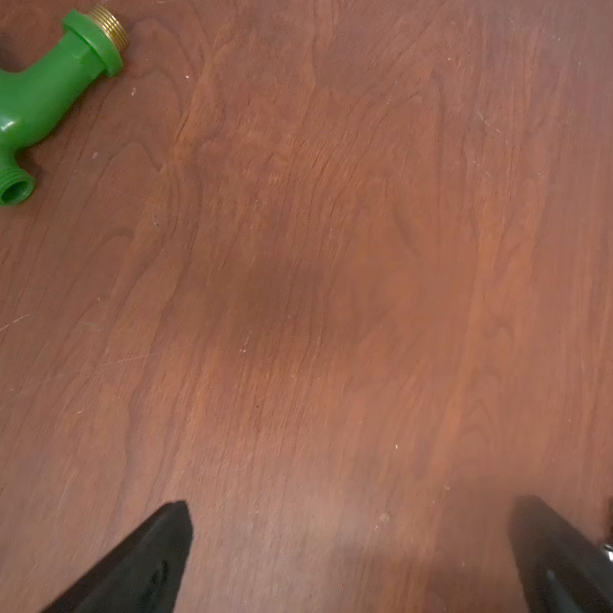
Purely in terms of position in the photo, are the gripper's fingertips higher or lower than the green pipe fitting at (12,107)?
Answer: In the photo, the gripper's fingertips appear lower than the green pipe fitting at (12,107).
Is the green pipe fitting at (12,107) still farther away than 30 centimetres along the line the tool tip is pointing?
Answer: Nope.
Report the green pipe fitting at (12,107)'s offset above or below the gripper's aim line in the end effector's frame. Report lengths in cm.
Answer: Shift 9.6 centimetres up.
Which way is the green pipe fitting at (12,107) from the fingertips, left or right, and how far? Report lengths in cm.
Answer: Something like 16.4 centimetres to the left.
